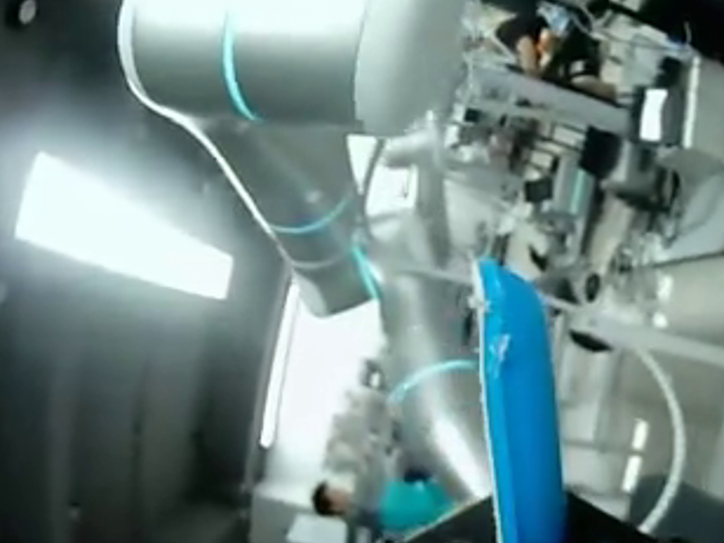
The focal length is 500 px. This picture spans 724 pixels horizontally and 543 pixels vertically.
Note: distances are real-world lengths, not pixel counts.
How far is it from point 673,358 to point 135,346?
3.556 metres

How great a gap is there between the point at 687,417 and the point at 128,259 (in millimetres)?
2528

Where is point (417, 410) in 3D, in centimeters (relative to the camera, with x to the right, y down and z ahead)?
(4.8, 12.6, 44.1)

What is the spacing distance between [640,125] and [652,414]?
114.0 cm

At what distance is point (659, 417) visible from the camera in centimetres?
160.2

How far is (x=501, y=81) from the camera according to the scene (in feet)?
5.864

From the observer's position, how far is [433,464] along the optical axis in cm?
41.7

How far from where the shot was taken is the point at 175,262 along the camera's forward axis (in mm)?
2818

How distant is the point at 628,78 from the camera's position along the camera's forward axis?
6.270 feet

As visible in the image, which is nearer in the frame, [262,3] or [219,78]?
[262,3]

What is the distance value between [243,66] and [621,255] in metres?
2.546

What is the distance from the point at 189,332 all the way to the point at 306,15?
4571 millimetres

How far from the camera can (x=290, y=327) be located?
547.0 cm

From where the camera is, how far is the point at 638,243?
2078 millimetres

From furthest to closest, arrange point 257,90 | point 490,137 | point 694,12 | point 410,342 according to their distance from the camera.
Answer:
1. point 490,137
2. point 694,12
3. point 410,342
4. point 257,90

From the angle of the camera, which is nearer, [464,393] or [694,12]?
[464,393]

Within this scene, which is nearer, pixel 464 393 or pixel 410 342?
pixel 464 393

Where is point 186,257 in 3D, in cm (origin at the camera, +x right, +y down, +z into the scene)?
(-110.2, -10.5, 295.6)

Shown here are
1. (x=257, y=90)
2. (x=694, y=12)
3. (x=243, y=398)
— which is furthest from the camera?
(x=243, y=398)

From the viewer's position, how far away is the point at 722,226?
4.574 feet

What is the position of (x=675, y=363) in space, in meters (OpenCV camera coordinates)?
(1.160, 0.339, 1.568)

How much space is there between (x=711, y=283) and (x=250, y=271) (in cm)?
443.7

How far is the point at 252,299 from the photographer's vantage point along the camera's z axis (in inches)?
215.01
